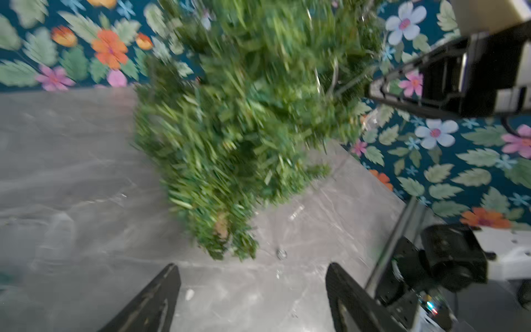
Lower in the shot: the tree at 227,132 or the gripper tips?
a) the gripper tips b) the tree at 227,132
a) the gripper tips

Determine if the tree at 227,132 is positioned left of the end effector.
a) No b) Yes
b) Yes

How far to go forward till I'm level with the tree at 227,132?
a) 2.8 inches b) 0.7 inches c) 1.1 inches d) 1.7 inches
a) 2.8 inches

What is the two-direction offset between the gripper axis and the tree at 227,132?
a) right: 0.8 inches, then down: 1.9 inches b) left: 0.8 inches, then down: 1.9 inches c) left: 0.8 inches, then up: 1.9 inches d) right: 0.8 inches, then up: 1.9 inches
c) left: 0.8 inches, then up: 1.9 inches

